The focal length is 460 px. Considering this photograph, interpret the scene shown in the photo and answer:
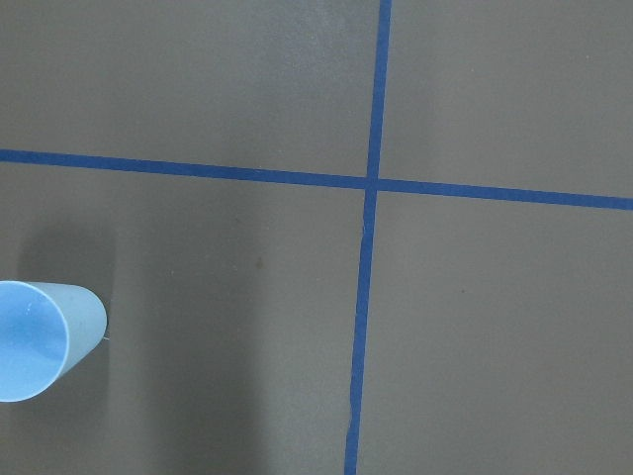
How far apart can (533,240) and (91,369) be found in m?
0.387

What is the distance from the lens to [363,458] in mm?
384

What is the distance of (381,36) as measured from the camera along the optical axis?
0.388 meters

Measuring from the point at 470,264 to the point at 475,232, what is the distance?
2.8 centimetres

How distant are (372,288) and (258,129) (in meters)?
0.165

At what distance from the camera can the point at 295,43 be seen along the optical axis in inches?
15.17

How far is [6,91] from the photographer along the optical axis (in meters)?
0.376

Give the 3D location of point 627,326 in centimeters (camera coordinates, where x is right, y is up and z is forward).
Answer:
(26.9, -7.8, 39.4)

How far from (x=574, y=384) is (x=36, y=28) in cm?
54.6

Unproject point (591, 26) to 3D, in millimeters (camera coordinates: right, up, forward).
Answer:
(240, 183, 396)

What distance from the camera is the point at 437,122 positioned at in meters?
0.389

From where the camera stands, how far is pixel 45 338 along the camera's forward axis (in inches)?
14.65

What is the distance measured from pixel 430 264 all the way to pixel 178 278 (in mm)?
212

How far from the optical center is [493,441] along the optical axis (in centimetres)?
38.8

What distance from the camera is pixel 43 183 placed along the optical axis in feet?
1.235

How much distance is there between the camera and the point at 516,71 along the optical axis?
1.288ft

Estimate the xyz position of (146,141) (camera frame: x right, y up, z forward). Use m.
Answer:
(-0.141, 0.079, 0.380)

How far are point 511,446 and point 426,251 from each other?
0.182 m
